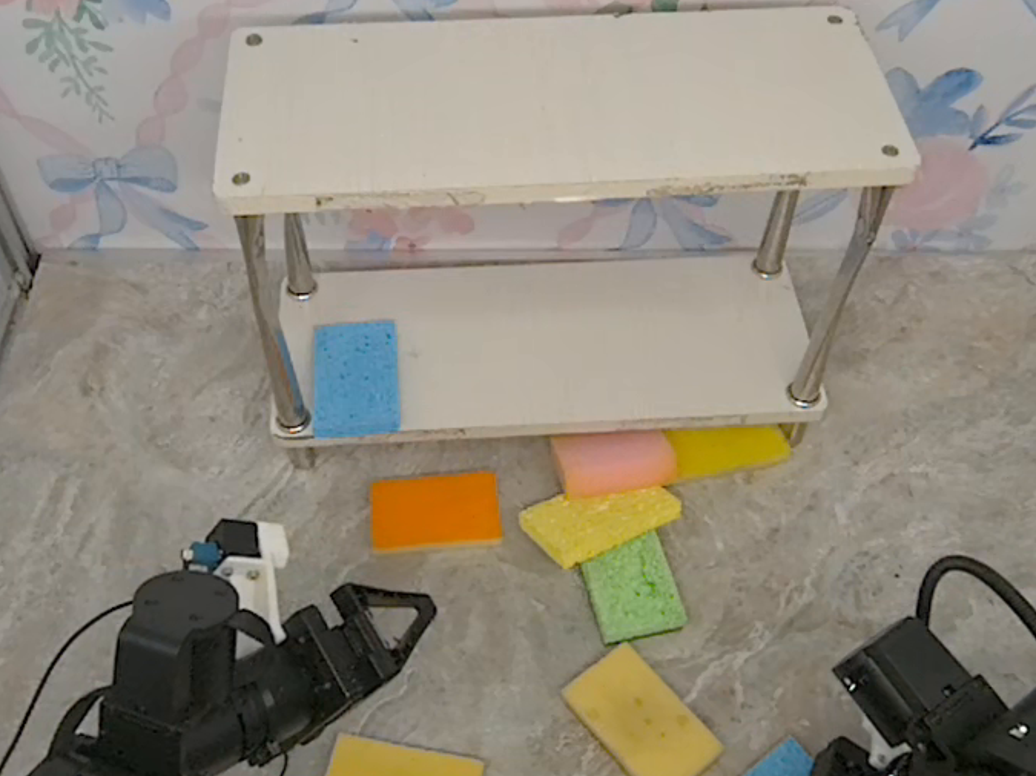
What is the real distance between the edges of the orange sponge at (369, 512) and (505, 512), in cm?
12.3
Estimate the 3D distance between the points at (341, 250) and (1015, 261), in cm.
72.9
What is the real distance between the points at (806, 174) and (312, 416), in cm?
46.5
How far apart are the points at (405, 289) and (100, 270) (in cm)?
35.6
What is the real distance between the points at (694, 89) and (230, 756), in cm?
56.7
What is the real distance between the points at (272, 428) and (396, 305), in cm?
18.5
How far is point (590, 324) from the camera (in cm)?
108.9
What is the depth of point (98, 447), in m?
1.080
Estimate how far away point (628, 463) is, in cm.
101.9
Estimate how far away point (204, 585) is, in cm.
64.5
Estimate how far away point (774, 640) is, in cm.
95.7
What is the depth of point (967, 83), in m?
1.106
